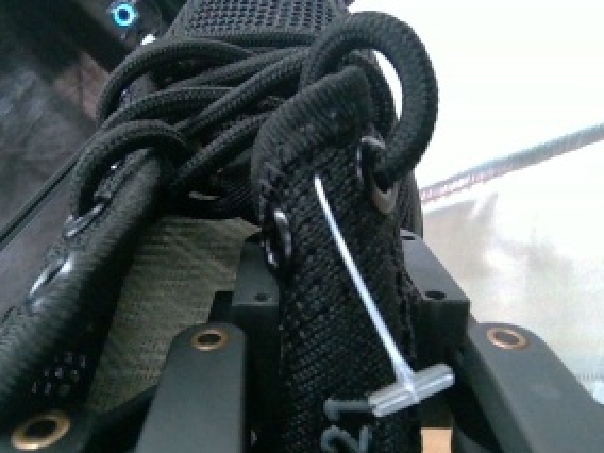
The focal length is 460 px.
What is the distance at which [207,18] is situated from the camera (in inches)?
5.17

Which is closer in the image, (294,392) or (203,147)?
(294,392)

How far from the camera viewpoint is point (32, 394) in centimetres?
6.3

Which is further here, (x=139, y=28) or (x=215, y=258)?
(x=139, y=28)

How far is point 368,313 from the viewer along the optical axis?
0.237 feet

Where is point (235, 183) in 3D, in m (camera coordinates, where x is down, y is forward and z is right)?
(-0.010, 0.105, -0.015)

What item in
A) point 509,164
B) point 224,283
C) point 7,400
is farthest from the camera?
point 509,164

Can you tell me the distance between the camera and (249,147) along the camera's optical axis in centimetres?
9.9

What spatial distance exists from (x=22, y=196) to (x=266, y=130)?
1.304m

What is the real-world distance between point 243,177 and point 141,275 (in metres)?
0.031

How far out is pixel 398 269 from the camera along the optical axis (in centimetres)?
7.8

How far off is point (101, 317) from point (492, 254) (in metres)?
0.408

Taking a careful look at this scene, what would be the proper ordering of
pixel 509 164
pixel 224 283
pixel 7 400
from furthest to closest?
pixel 509 164 → pixel 224 283 → pixel 7 400

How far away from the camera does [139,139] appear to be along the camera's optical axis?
9.0 centimetres

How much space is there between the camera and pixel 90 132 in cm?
130.9

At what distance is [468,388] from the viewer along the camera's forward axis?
7.4cm

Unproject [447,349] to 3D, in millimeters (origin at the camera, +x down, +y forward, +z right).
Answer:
(21, 79, 25)

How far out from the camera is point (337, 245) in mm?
74

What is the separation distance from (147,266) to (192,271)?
0.011 m

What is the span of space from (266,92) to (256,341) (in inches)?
1.97

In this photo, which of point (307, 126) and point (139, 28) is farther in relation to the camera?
point (139, 28)

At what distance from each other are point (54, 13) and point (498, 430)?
158.9 cm

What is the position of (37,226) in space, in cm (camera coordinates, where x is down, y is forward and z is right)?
(0.0, 115.9, -67.8)
